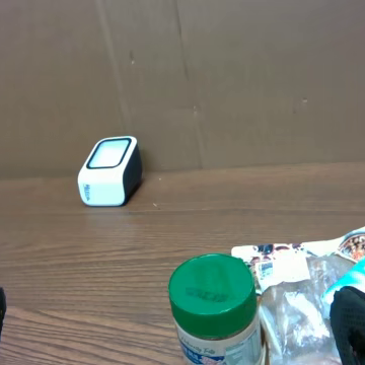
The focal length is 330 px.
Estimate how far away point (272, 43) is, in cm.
52.8
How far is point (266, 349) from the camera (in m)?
0.259
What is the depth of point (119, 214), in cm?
55.1
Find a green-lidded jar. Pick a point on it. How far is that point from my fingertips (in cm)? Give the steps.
Where the fingertips would meet: pixel (173, 301), depth ≈ 9.5 cm
Green-lidded jar: pixel (210, 305), depth ≈ 22.6 cm
Ahead = object depth − fingertip depth = 22.6 − 9.5 = 13.1 cm
Right of the fingertips ≈ 2.5 cm
Down from the fingertips ≈ 5.1 cm
Total distance = √(ahead² + right² + down²) = √(13.1² + 2.5² + 5.1²) = 14.3 cm
